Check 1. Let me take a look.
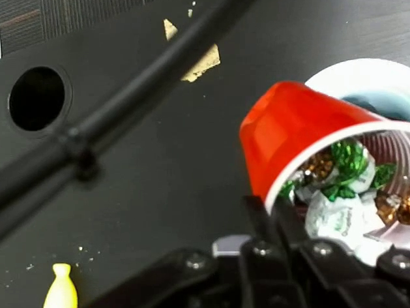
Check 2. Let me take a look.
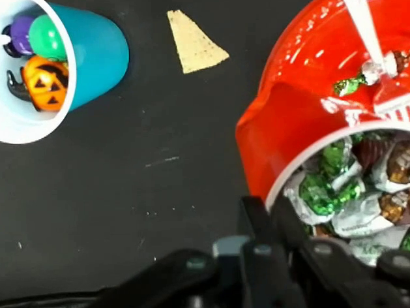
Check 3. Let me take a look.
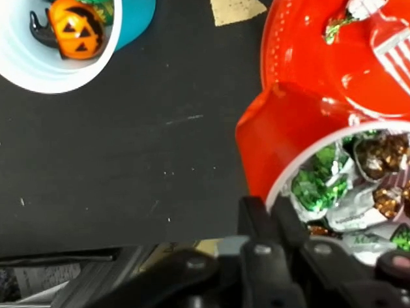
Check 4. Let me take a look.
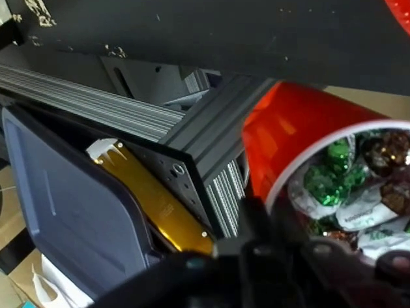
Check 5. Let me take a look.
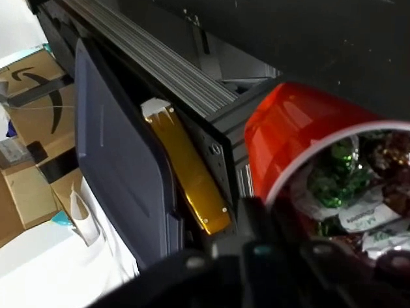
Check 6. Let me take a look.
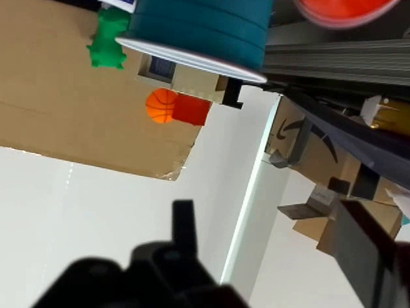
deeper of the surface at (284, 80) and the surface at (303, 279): surface at (303, 279)
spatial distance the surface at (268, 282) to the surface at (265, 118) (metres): 0.587
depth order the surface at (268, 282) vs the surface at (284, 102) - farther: surface at (268, 282)
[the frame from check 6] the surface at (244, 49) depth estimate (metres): 0.265
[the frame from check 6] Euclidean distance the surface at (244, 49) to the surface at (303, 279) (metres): 1.543
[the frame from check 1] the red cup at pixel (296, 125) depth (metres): 0.185
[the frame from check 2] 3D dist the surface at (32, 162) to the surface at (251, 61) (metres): 0.232
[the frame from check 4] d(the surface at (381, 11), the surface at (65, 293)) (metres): 0.721
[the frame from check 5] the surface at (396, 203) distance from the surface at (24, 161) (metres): 1.028
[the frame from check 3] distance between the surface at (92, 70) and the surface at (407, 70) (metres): 0.218
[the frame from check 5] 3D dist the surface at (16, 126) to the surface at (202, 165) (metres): 0.658
